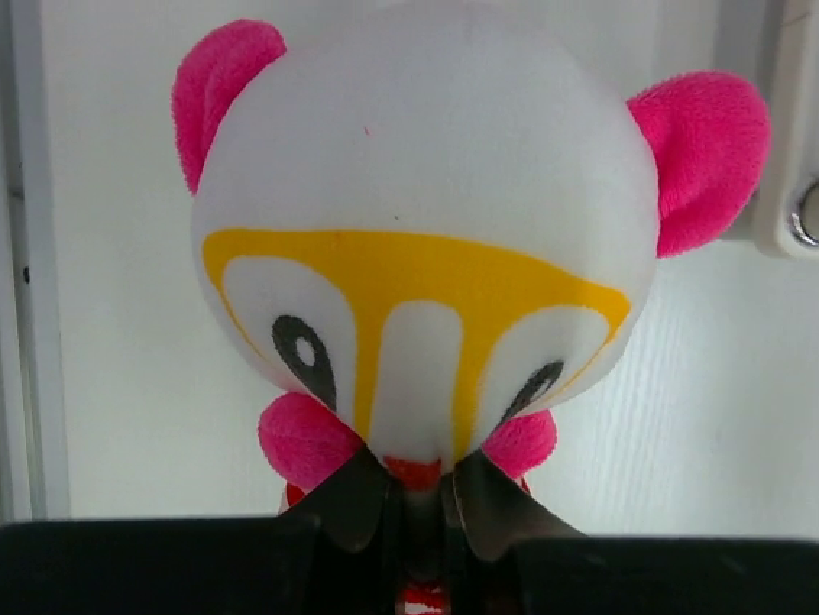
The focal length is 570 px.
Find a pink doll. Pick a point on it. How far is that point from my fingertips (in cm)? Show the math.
Where the fingertips would meet: pixel (423, 421), depth: about 14.9 cm
Pink doll: pixel (436, 216), depth: about 8.9 cm
Forward = object depth - fingertip depth = 8.9 - 14.9 = -6.0 cm
Right of the fingertips: about 0.2 cm
Down from the fingertips: about -4.0 cm
Straight-line distance = sqrt(forward^2 + right^2 + down^2) = sqrt((-6.0)^2 + 0.2^2 + (-4.0)^2) = 7.2 cm
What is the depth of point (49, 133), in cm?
26.7
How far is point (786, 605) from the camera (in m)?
0.031
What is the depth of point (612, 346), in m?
0.114
